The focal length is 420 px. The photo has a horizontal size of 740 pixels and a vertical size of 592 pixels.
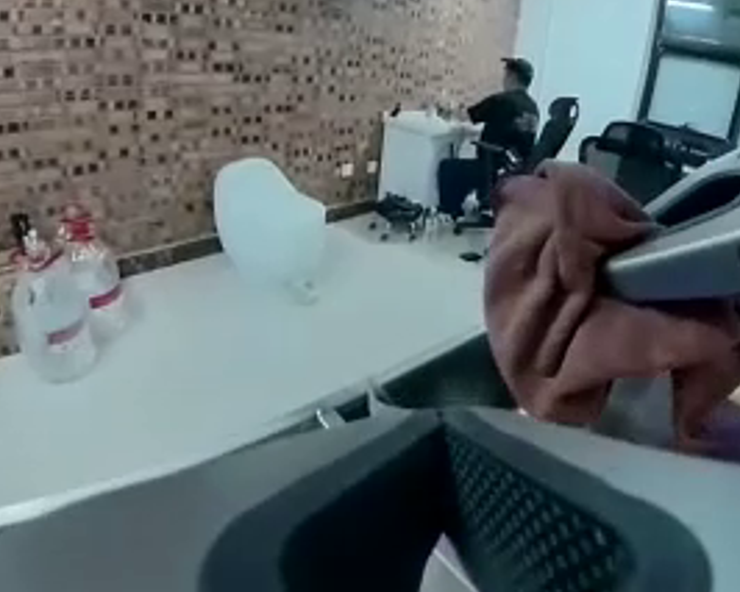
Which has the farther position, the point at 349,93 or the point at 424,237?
the point at 424,237

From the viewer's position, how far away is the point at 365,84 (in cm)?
323.1

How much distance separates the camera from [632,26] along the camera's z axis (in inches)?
133.02

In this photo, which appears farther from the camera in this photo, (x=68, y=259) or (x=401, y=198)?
(x=401, y=198)

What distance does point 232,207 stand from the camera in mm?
2619

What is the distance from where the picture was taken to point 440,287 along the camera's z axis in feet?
9.705

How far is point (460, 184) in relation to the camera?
3649 millimetres

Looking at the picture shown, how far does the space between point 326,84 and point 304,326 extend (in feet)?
6.152

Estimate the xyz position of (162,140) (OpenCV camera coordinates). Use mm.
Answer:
(-1340, -919, 2444)

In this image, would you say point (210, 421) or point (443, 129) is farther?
point (443, 129)

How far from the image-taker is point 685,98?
11.522 ft

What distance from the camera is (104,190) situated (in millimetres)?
2356

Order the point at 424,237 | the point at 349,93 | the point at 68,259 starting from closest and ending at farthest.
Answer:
the point at 68,259, the point at 349,93, the point at 424,237

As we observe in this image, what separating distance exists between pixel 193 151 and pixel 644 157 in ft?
9.350

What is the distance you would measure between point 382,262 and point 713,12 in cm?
449.1

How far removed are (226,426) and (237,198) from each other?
4.596 ft

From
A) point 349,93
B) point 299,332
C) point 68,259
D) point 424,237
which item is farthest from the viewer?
point 424,237

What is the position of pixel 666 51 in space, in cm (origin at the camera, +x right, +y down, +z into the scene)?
(331.0, -266.2, 338.2)

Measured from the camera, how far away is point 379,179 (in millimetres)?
3898

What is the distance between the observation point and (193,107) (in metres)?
2.451

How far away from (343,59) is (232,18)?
3.256 ft

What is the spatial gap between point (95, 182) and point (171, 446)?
62.73 inches

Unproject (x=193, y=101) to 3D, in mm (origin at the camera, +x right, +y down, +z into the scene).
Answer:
(-1173, -1183, 2435)
